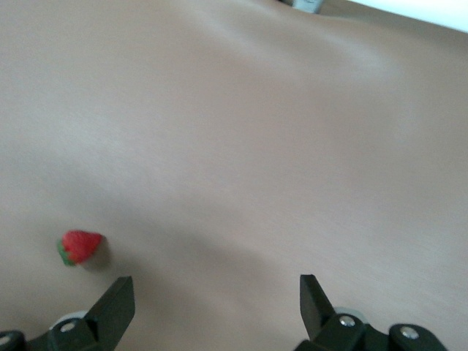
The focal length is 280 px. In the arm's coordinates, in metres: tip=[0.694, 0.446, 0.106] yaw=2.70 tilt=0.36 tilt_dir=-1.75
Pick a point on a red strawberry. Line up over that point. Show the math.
Red strawberry: at (77, 246)
Where the gripper would land: (234, 265)
Gap right in the picture ~ -0.148 m
Gap up in the picture ~ 0.018 m
Picture right, in the arm's axes = (cos(yaw), sin(yaw)) = (cos(2.70), sin(2.70)) = (-0.904, 0.427)
Picture up, in the arm's axes = (-sin(yaw), cos(yaw)) = (-0.427, -0.904)
Move = gap right * picture right + gap up * picture up = -0.148 * (-0.904, 0.427) + 0.018 * (-0.427, -0.904) = (0.126, -0.079) m
Target = tip + move = (0.694, 0.446) + (0.126, -0.079) = (0.820, 0.367) m
Length of the move = sqrt(0.126**2 + (-0.079)**2) = 0.149 m
Lined up before the move (within 0.02 m)? 0.149 >= 0.02, so no
